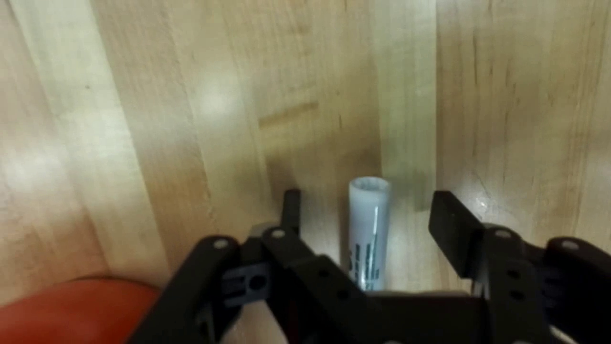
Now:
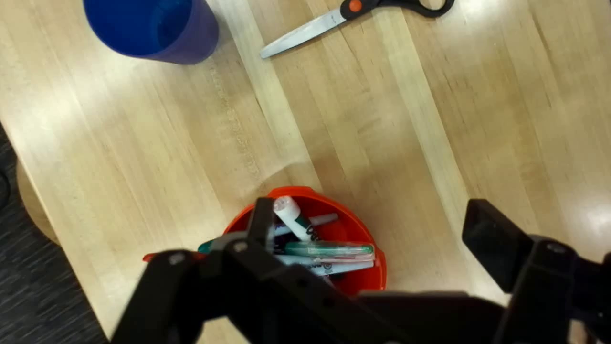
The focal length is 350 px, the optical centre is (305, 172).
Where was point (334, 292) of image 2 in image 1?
on the gripper
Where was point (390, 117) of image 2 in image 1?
[338, 99]
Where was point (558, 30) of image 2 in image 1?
out of view
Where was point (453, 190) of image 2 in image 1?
[413, 267]
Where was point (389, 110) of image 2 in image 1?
[341, 82]
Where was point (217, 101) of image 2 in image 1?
out of view
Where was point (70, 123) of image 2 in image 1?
out of view
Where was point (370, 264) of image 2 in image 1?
out of view
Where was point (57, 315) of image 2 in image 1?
out of view
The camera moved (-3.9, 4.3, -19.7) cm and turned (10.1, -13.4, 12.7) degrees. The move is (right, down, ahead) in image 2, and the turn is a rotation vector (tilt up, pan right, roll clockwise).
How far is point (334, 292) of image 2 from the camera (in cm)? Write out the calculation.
Same point in image 1: it moves with the camera, so can't triangulate
Depth ≈ 8.7 cm
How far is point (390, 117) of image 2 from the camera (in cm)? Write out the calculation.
Same point in image 1: (338, 99)
Lens distortion: small
Without the rotation = (338, 99) rotated by (-10.1, 13.4, -12.7) degrees = (411, 145)
Shift in y = 145 − 117 = 28 px
Pixels from centre = 145 − 172 = -27 px
Depth = (focal length × move down − pixels from centre × move ahead) / shift = (350 × 4.3 − (-27) × (-19.7)) / 28 = (1505 − 531.9) / 28 = 973.1 / 28 = 34.8 cm
